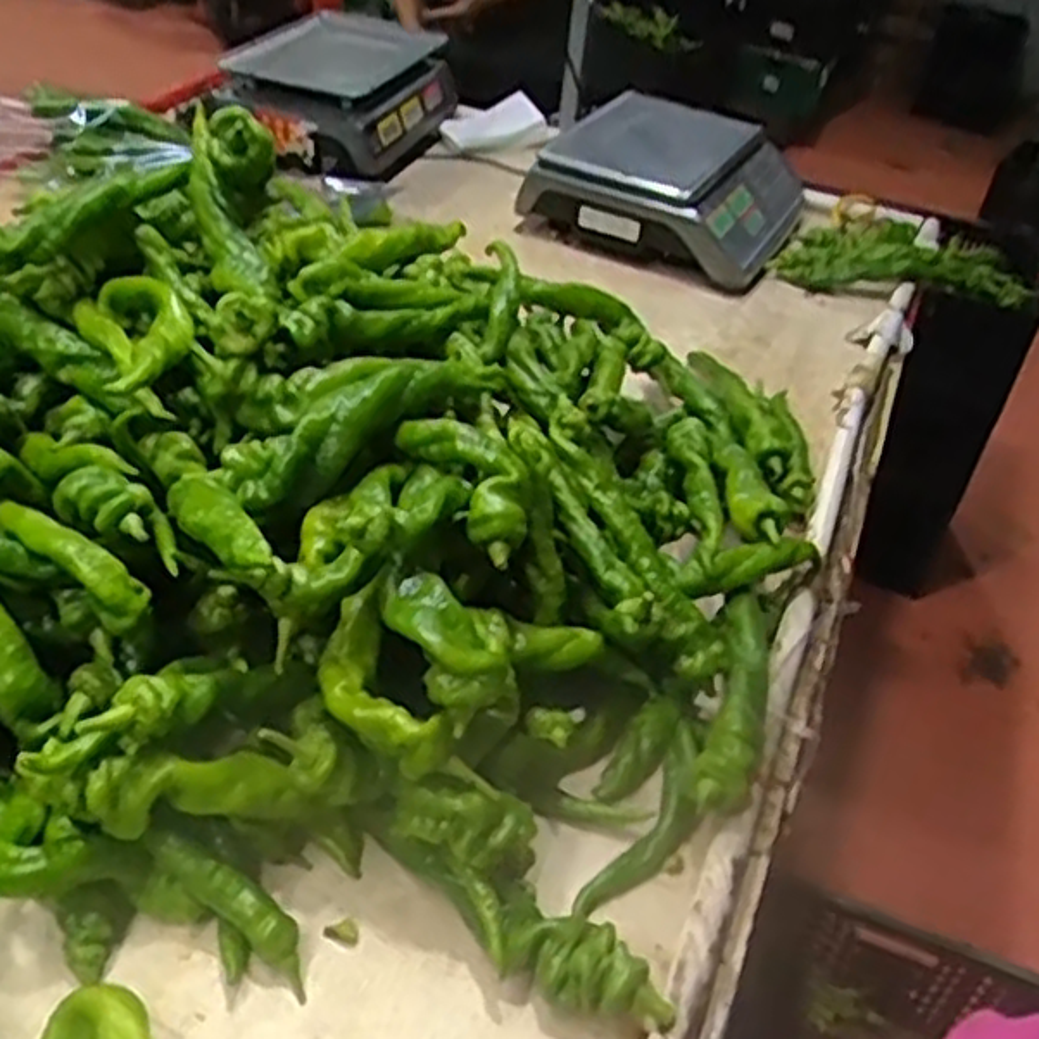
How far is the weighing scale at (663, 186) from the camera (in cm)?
149.8
